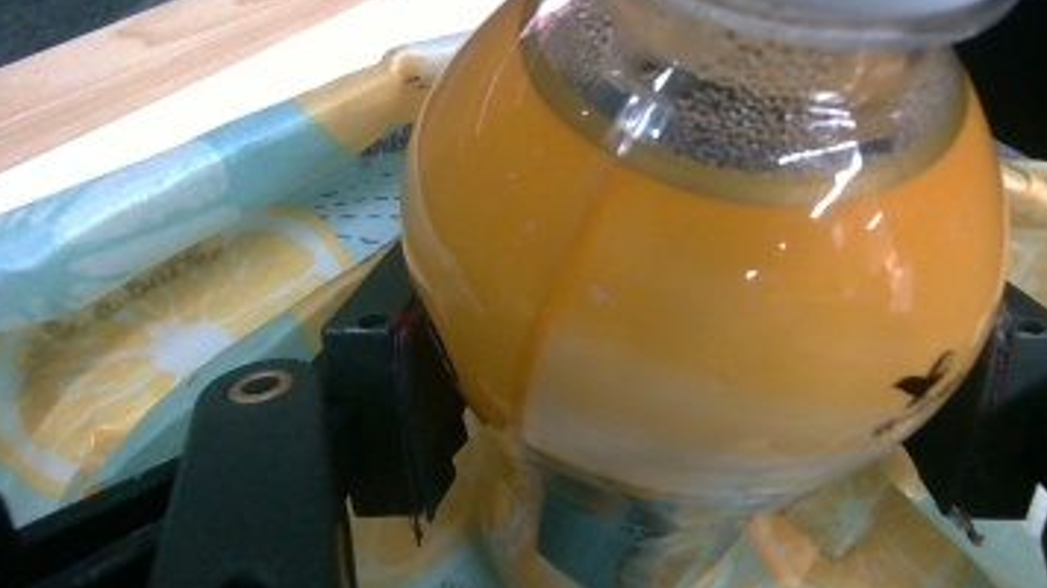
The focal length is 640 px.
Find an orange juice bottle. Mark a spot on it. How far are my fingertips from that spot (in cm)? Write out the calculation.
Where the fingertips would meet: at (665, 253), depth ~ 11.2 cm
Orange juice bottle: at (701, 204), depth ~ 5.8 cm
Forward = object depth - fingertip depth = 5.8 - 11.2 = -5.4 cm
Right of the fingertips ~ -0.2 cm
Down from the fingertips ~ -0.5 cm
Distance = sqrt(forward**2 + right**2 + down**2) = sqrt((-5.4)**2 + (-0.2)**2 + (-0.5)**2) = 5.4 cm
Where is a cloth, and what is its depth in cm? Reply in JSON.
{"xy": [174, 274], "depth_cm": 8.2}
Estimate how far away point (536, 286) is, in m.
0.061
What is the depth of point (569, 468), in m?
0.070
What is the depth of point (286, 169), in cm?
7.4
